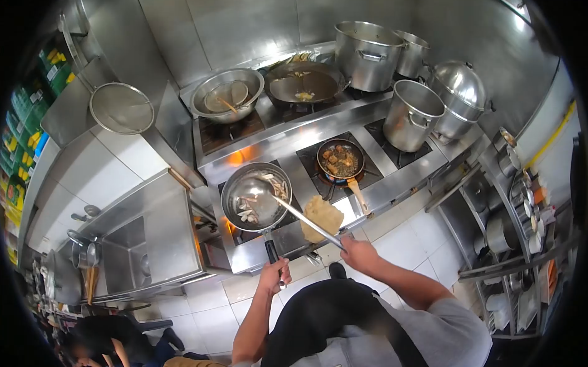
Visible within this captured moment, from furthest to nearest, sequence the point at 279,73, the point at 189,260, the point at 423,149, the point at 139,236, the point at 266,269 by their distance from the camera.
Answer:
the point at 139,236 > the point at 279,73 > the point at 423,149 > the point at 189,260 > the point at 266,269

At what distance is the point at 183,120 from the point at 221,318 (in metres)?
1.460

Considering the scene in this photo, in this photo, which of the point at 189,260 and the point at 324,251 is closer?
the point at 189,260

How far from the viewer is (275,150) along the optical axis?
1001mm

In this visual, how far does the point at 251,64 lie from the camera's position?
0.900 m

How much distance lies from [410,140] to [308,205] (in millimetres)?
583

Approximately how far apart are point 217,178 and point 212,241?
0.687 meters

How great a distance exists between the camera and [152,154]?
0.553m

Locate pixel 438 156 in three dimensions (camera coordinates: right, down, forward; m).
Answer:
(0.935, -0.169, 0.975)

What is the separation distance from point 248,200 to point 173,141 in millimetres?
391

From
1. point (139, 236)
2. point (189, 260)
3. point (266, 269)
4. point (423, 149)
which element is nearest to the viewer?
point (266, 269)

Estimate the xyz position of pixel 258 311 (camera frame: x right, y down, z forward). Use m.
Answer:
(-0.093, 0.341, 0.424)

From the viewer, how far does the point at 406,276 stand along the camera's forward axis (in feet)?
1.245

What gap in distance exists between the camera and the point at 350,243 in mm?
487

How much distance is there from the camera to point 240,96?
0.816 meters

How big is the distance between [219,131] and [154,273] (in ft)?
2.465

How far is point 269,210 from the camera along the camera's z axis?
2.486ft

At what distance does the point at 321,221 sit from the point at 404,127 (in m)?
0.576

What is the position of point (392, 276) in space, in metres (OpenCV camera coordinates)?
(0.252, 0.238, 0.401)

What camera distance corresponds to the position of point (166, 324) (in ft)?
3.630

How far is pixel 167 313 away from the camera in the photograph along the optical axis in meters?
1.176

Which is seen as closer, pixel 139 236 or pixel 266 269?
pixel 266 269
